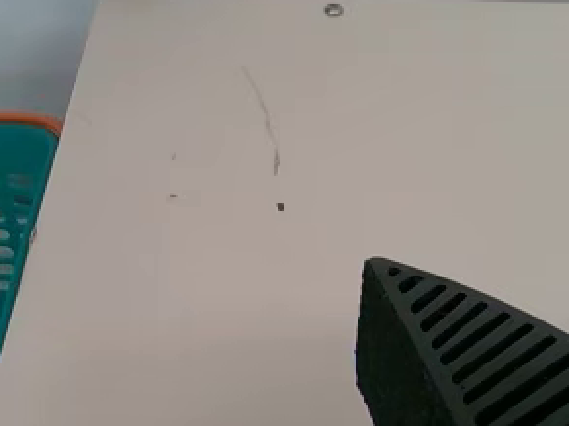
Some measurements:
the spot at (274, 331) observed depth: 355 millimetres
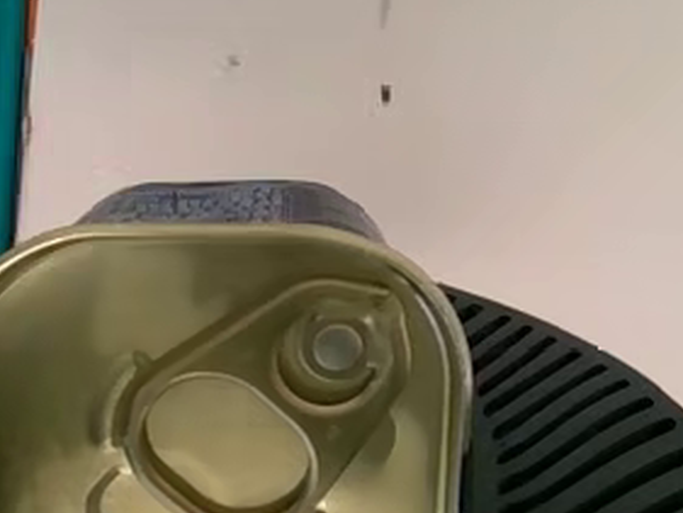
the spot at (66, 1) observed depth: 338 millimetres
